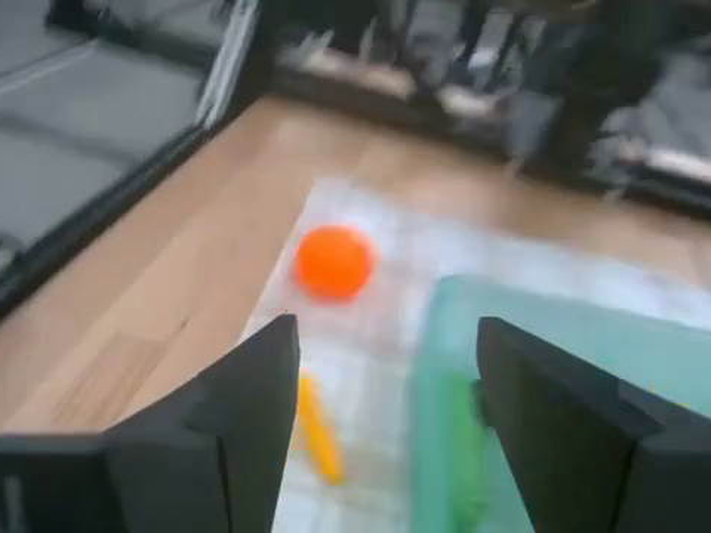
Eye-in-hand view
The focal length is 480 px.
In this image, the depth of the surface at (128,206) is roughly 36.0 centimetres.
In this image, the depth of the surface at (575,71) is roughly 47.1 centimetres.
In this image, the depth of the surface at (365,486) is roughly 23.5 centimetres.
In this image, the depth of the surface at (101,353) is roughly 26.3 centimetres.
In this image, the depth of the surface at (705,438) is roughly 5.7 centimetres.
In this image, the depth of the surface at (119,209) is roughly 35.2 centimetres.
